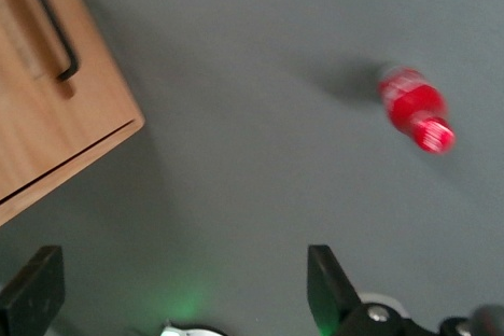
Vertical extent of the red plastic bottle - 6.8 in
